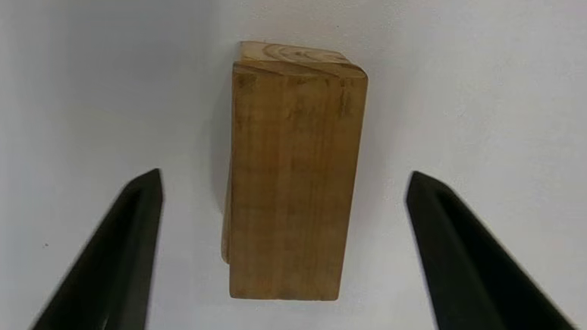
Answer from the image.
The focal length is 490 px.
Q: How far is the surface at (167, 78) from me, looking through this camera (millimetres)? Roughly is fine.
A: 214mm.
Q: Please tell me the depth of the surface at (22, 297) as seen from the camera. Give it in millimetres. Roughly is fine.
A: 241mm.
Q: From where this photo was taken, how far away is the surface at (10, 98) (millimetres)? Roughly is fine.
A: 208mm.
